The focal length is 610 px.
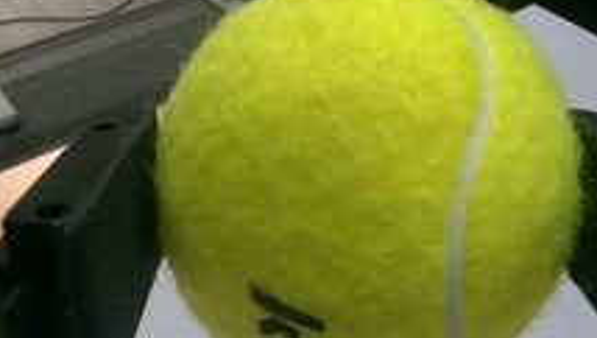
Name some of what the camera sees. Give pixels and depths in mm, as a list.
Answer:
- yellow tennis ball [369, 177]: 79 mm

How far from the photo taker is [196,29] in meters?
1.92

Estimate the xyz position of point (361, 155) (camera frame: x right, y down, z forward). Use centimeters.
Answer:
(0.8, -0.2, 7.9)

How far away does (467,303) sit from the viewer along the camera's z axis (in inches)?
3.29

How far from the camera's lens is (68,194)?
8.3 cm

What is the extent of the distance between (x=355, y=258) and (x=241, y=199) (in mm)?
18

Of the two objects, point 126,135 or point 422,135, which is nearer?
point 422,135

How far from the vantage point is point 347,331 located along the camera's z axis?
0.283 feet

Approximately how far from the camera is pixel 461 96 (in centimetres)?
8.0

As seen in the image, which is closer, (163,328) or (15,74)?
(163,328)

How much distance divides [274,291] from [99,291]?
0.080 feet

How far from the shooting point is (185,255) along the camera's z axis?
0.319 ft

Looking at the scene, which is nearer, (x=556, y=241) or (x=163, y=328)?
(x=556, y=241)

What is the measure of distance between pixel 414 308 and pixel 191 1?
2.08 meters

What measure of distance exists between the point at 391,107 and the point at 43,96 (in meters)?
1.71

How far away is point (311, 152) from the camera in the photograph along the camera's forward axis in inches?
3.17

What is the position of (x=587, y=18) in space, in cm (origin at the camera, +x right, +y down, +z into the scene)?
(65.5, -34.1, 136.5)

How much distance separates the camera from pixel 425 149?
0.08 meters
